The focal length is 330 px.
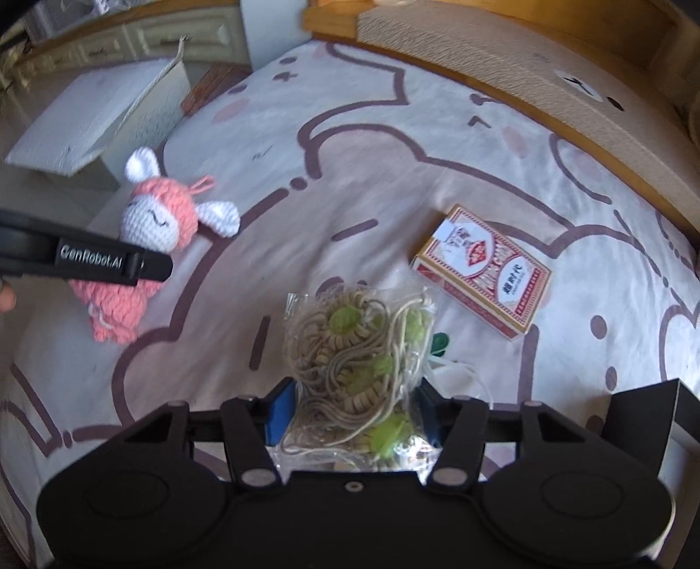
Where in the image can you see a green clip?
(440,342)

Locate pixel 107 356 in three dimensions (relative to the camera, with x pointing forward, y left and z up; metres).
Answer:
(0.186, 0.185, -0.041)

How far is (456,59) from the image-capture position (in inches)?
10.96

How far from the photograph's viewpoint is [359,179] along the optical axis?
0.25 metres

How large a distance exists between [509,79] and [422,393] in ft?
1.15

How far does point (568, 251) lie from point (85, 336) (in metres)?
0.41

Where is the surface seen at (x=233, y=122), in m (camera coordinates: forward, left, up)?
(0.275, 0.125, 0.182)

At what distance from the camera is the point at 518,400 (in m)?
0.19

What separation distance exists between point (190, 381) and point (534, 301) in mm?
234

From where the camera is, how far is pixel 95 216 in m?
0.24

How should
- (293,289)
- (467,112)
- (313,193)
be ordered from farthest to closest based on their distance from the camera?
1. (467,112)
2. (313,193)
3. (293,289)

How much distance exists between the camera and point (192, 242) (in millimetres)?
221

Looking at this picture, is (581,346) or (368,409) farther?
(581,346)

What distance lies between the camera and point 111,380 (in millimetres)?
181

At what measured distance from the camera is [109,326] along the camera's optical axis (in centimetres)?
15.6

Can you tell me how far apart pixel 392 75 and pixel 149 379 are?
1.270 feet

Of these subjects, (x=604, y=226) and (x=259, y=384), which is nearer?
(x=259, y=384)

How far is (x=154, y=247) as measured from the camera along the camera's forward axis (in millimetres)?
167
